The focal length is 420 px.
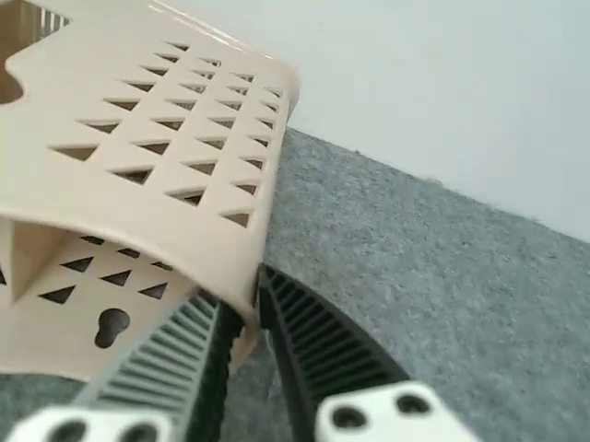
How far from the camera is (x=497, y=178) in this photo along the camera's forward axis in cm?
34.1

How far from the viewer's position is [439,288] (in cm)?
28.9

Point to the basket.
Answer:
(139, 157)

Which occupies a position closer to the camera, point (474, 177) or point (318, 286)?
point (318, 286)

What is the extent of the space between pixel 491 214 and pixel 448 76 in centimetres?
16.1

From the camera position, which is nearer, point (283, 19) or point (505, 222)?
point (283, 19)

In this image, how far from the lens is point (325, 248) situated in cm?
26.9

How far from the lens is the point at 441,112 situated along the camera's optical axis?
305mm

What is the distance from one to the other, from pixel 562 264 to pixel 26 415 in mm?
420

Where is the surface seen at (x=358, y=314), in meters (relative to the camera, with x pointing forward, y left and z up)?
(0.242, -0.037, -0.054)

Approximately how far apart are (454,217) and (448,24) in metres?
0.16

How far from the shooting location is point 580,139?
31.1 cm

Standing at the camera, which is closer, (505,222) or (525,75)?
(525,75)

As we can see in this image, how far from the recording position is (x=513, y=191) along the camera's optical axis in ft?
1.15

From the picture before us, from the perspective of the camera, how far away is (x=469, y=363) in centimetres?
25.5

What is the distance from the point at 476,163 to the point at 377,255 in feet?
0.40

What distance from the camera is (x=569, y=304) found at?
346 millimetres

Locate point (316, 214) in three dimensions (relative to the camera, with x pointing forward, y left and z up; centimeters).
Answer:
(28.7, -1.6, 0.6)
